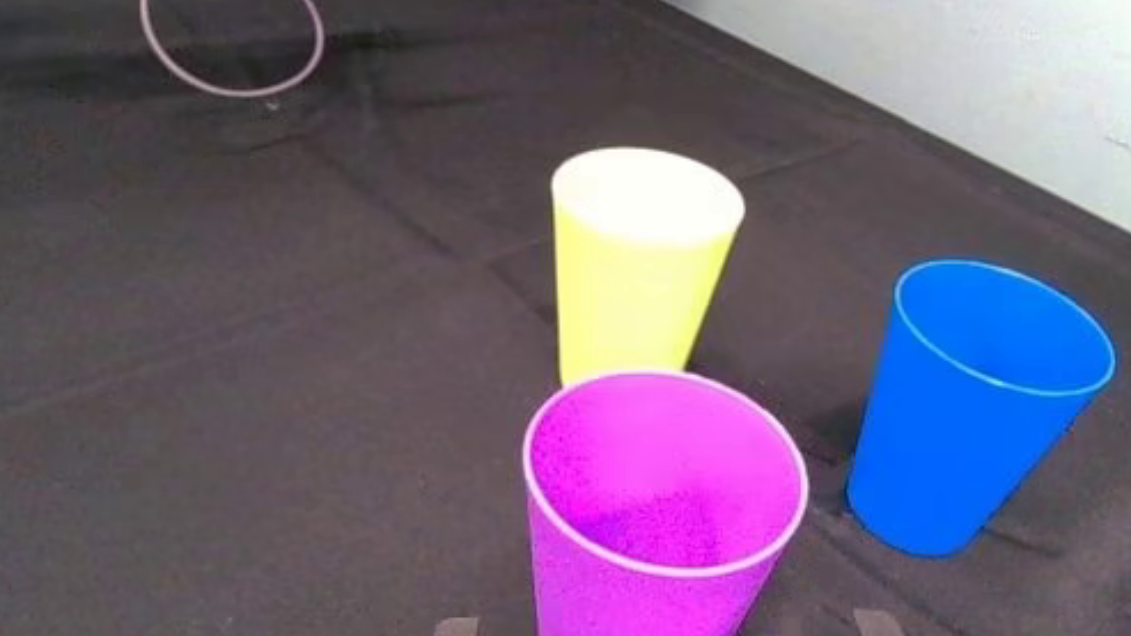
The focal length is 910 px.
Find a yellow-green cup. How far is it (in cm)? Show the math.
Location: (627, 313)
Endpoints: (555, 267), (722, 260)
Size in the image = sqrt((722 - 555)^2 + (267 - 260)^2) = 167 px
Actual size: about 5.5 cm
Depth = focal length * actual size / size in the image = 910 * 5.5 / 167 = 30.0 cm
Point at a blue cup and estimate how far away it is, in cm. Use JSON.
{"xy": [978, 421], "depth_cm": 24.9}
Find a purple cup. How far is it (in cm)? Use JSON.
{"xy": [668, 485], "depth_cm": 24.6}
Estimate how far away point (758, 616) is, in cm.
27.1
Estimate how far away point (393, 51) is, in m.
0.58
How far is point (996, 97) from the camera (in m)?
0.81
